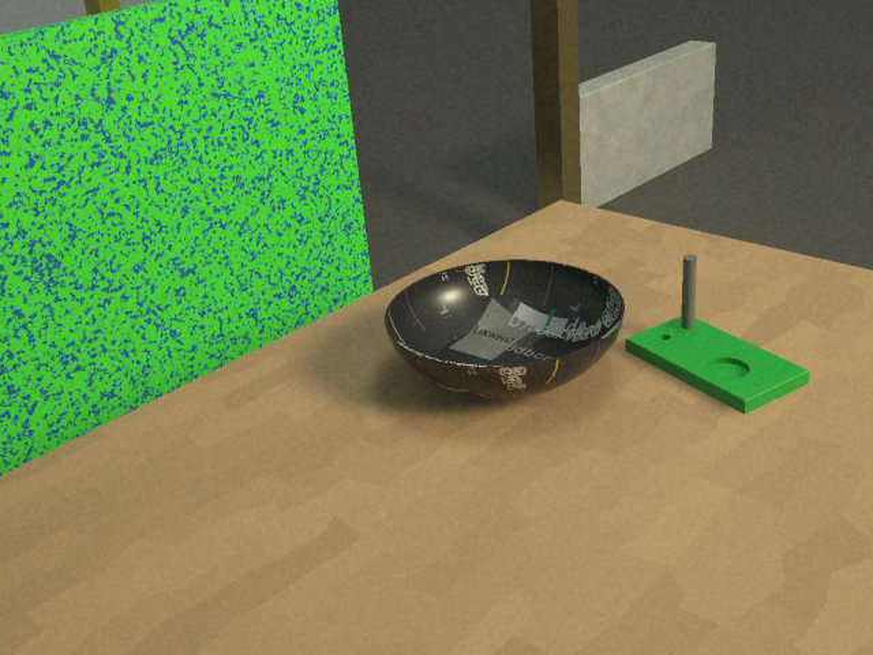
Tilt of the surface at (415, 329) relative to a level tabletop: 49 degrees
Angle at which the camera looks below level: 27 degrees
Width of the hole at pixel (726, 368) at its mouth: 1 inch
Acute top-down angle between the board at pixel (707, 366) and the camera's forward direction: 30 degrees
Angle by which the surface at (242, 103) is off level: 90 degrees
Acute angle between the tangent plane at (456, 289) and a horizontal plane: 62 degrees
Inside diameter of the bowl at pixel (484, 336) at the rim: 5 inches
